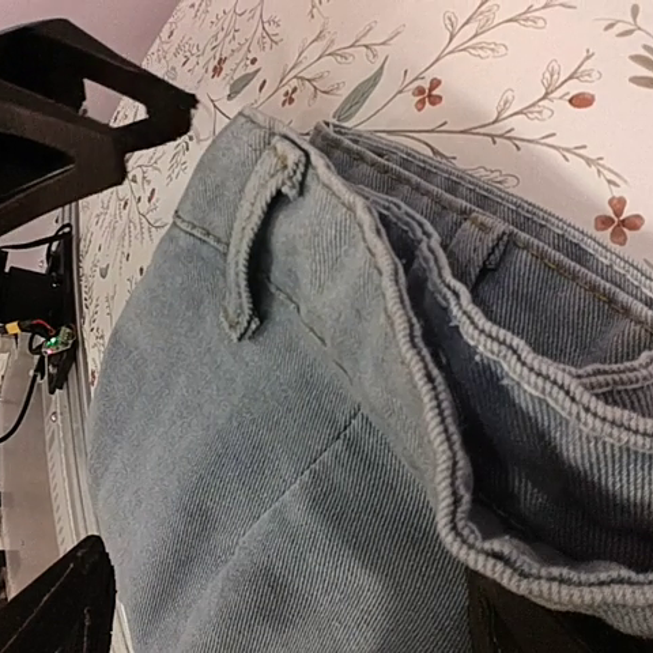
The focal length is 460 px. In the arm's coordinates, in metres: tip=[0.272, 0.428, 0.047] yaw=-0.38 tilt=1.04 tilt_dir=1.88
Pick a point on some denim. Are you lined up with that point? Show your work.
Denim: at (382, 380)
Where the gripper would land if lowered straight down: (345, 548)
Error right in the image ≈ 0.022 m
Error up in the image ≈ 0.038 m
Image right, in the arm's axes = (cos(yaw), sin(yaw)) = (cos(-0.38), sin(-0.38)) = (0.929, -0.371)
Image up, in the arm's axes = (-sin(yaw), cos(yaw)) = (0.371, 0.929)
Move = error right × image right + error up × image up = 0.022 × (0.929, -0.371) + 0.038 × (0.371, 0.929) = (0.035, 0.027) m
New position = tip + move = (0.272, 0.428) + (0.035, 0.027) = (0.307, 0.455) m
Length of the move = √(0.035² + 0.027²) = 0.044 m
Lined up (within 0.02 m)? 0.044 ≥ 0.02, so no
